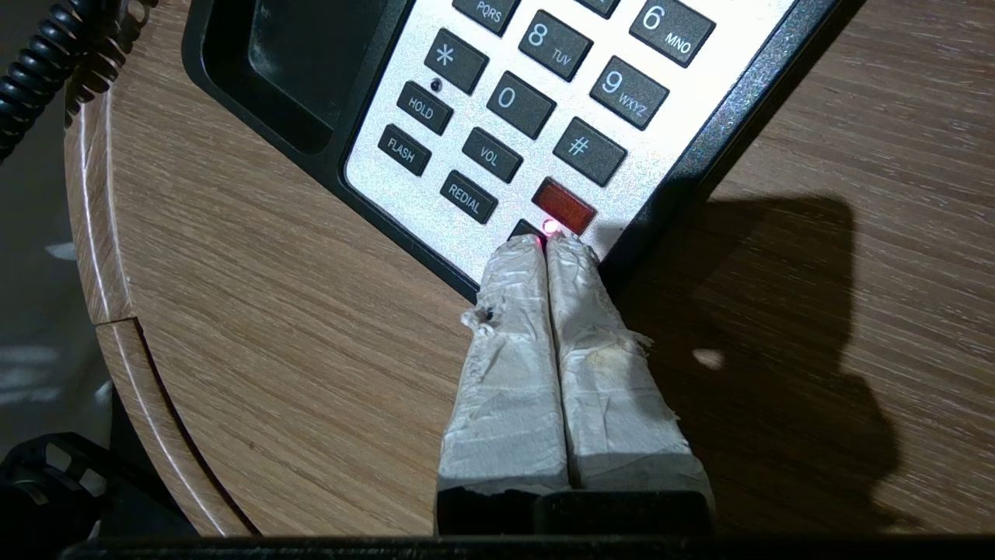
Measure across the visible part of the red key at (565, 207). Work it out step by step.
True size: about 1.4 cm
Opposite edges: (538, 188), (588, 224)
Apparent size = sqrt((588 - 538)^2 + (224 - 188)^2) = 62 px
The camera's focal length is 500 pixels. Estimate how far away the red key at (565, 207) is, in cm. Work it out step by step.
Distance from the camera = focal length * true size / apparent size = 500 * 1.4 / 62 = 11.3 cm
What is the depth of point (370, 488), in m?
0.18
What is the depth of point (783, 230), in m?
0.12
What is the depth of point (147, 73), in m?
0.18
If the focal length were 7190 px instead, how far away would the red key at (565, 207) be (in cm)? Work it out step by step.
Distance from the camera = focal length * true size / apparent size = 7190 * 1.4 / 62 = 162.4 cm
